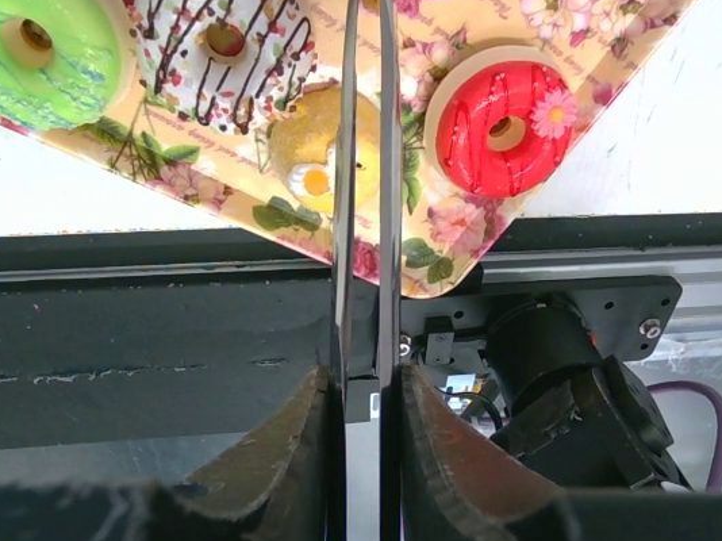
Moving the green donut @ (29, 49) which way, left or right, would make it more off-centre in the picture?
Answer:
left
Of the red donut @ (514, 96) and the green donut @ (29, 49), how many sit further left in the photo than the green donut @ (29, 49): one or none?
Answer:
none
